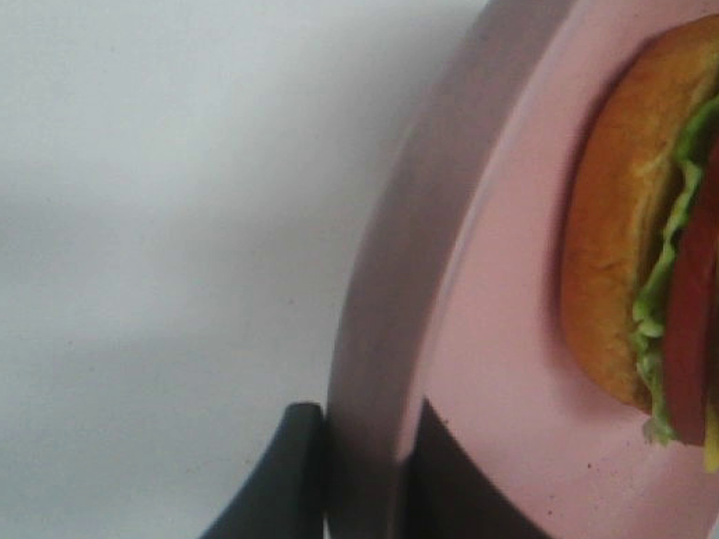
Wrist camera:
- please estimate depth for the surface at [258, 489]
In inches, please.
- Around 3.4 inches.
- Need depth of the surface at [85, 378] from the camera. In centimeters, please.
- Around 19.6 centimeters.
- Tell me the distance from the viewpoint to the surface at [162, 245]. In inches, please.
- Around 7.6 inches.
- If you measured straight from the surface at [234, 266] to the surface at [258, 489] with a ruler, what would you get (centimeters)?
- Around 12.7 centimeters.
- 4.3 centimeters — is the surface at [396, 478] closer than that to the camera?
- No.
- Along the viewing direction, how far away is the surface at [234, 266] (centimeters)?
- Around 20.9 centimeters.
